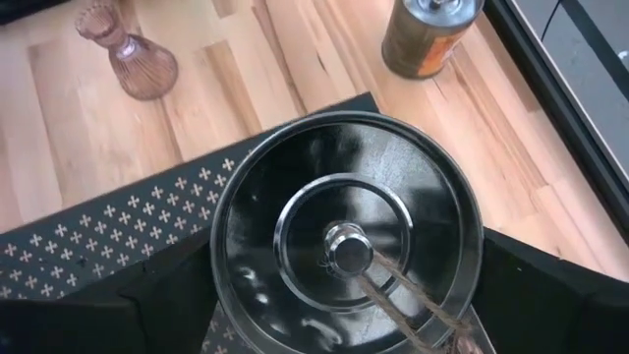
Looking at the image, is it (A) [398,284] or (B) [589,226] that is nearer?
(A) [398,284]

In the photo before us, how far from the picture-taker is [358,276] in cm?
9.7

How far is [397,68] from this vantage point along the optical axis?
0.351 m

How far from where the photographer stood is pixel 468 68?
0.361 metres

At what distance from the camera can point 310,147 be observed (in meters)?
0.097

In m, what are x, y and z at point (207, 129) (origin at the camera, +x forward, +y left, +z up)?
(0.354, 0.116, 0.055)

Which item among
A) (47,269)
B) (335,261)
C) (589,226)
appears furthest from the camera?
(589,226)

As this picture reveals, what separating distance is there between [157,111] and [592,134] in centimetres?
46.7

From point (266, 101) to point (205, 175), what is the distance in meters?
0.179

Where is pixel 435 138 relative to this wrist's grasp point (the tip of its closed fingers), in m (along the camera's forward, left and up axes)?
(0.235, -0.124, 0.063)

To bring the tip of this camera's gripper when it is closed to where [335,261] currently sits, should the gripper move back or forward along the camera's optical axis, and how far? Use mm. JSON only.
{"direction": "back", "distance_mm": 20}

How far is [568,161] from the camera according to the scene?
33.4 centimetres

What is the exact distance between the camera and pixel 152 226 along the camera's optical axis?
19.6 centimetres

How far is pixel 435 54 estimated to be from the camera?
1.028 ft

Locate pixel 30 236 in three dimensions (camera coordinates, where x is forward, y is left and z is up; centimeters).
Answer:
(19.8, 17.7, -3.6)

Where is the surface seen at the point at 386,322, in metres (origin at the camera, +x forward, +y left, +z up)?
(0.098, -0.023, -0.045)

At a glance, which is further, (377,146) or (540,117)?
(540,117)

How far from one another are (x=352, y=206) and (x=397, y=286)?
29mm

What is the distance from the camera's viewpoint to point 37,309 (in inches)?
1.61

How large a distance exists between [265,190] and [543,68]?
1.260 feet

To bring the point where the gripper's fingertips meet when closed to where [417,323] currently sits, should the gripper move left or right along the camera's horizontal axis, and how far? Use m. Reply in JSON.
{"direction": "right", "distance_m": 0.021}

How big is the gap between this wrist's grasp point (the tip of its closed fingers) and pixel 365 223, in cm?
1.3

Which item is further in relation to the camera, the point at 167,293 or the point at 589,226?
the point at 589,226

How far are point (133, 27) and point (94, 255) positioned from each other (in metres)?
0.313

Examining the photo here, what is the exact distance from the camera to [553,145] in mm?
339

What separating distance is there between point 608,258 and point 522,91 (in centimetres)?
19.0

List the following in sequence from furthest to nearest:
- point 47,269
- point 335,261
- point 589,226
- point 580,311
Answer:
point 589,226 → point 47,269 → point 335,261 → point 580,311
